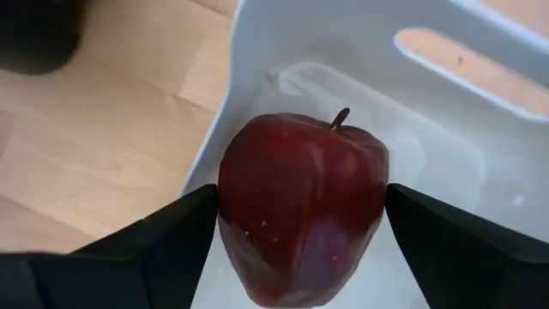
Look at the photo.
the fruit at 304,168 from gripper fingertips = 3 centimetres
